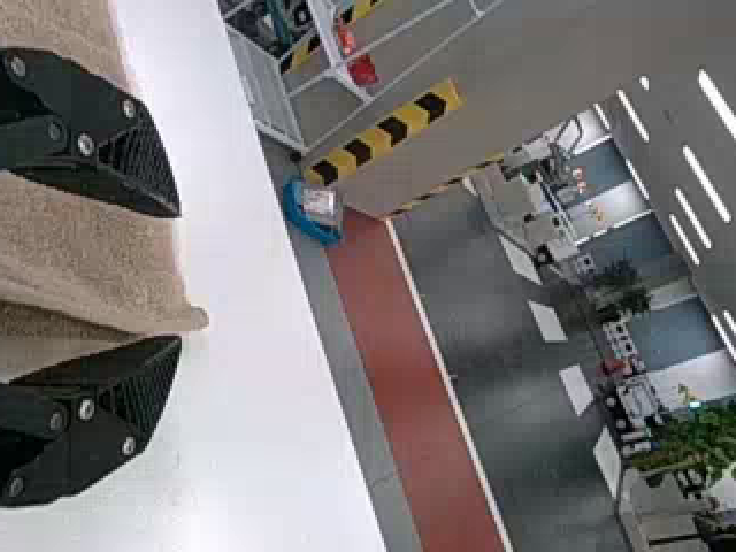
> Ranking point (180, 394) and point (178, 228) by distance from the camera, which comes out farther?
point (178, 228)
> Ranking point (339, 330) and point (353, 458) by distance from the camera, which comes out farther?
point (339, 330)
> Ranking point (380, 309) and point (247, 208) by distance from the camera, which comes out farther?
point (380, 309)
> Depth of point (251, 169) from the viewer, in cm?
42.6
> What's the straight distance from point (353, 458) over to point (247, 208), in cm?
21.1
